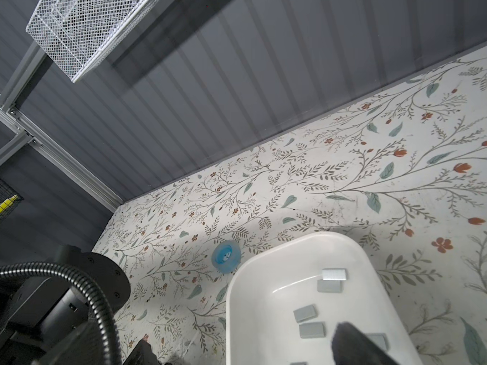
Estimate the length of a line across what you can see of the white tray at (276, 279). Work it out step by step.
True span ≈ 16.1 cm
Edge pixels: (227, 350), (393, 308)
Span in pixels = √((393 - 227)² + (350 - 308)²) = 171 px
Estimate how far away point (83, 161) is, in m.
0.887
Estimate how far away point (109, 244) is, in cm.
78.3
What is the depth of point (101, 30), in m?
0.420
